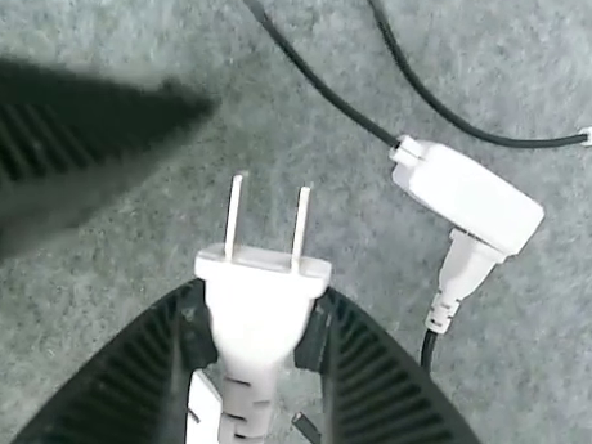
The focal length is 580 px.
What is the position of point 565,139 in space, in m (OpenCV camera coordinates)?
(0.110, -0.034, 0.237)

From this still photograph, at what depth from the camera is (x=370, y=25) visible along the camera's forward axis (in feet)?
0.72

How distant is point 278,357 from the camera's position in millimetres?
122

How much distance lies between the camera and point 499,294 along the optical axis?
238 millimetres

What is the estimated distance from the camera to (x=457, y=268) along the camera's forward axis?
219 millimetres

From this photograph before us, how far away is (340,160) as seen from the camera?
0.22 m

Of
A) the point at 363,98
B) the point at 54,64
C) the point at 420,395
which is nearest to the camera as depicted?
the point at 420,395

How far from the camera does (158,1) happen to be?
0.658ft

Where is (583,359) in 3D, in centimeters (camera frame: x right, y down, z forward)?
(12.2, 5.8, 24.9)

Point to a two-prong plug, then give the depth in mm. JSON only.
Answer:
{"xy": [258, 285], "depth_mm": 121}

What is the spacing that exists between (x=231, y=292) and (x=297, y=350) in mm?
19

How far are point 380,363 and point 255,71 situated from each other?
5.31 inches

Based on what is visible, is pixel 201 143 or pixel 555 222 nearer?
pixel 201 143

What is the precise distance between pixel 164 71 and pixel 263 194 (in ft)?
0.18

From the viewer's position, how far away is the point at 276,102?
21.2cm

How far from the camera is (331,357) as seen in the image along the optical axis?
0.11 m

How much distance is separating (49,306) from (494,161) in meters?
0.18

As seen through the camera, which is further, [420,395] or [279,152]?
[279,152]
